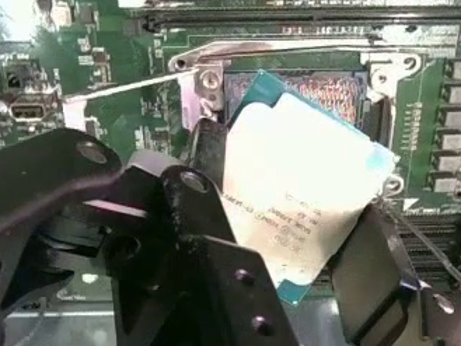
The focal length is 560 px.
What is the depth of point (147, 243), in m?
0.108
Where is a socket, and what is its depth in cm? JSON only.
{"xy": [329, 94], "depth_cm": 23.3}
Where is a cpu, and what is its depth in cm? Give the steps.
Position in the image: (303, 191)
Endpoints: (227, 135), (350, 231)
Span in the image = √((350 − 227)² + (231 − 135)²) = 156 px
True span ≈ 4.3 cm
Depth = focal length × true span / span in the image = 560 × 4.3 / 156 = 15.4 cm
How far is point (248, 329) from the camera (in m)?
0.077
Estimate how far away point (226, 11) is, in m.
0.216
